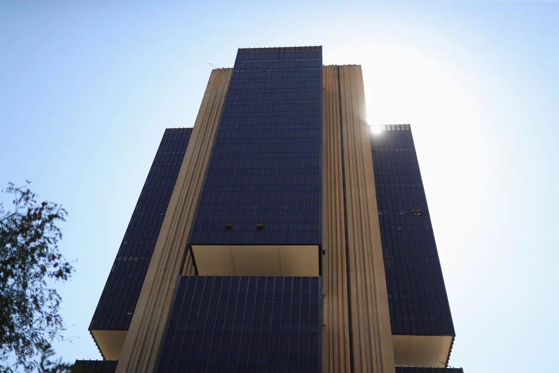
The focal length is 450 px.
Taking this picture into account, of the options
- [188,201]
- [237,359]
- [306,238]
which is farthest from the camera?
[188,201]

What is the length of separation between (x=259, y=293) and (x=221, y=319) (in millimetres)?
5421

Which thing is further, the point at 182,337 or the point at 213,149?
the point at 213,149

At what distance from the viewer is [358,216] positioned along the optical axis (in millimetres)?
68375

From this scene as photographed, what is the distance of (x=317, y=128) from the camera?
3059 inches

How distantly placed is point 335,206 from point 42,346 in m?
50.8

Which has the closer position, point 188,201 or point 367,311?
point 367,311

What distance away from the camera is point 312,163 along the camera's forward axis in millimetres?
71312

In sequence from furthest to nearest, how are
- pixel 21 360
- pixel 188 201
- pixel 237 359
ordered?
pixel 188 201 → pixel 237 359 → pixel 21 360

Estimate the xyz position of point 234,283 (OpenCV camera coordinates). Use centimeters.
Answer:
(-557, 1196, 5525)

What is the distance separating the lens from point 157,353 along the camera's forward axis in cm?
5269

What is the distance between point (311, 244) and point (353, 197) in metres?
15.6

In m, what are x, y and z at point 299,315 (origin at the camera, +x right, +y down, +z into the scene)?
(2.32, 14.78, 51.44)

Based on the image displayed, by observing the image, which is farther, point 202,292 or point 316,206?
point 316,206

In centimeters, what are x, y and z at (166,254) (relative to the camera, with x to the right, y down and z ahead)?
(-1630, 976, 6444)

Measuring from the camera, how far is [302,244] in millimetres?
59625

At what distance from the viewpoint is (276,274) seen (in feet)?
208

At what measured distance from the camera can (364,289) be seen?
5866 centimetres

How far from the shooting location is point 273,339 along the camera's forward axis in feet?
163

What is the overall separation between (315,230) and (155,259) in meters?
23.2

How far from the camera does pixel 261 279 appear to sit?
55375mm

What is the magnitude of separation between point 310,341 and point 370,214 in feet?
82.6

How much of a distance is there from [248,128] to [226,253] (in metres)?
26.0
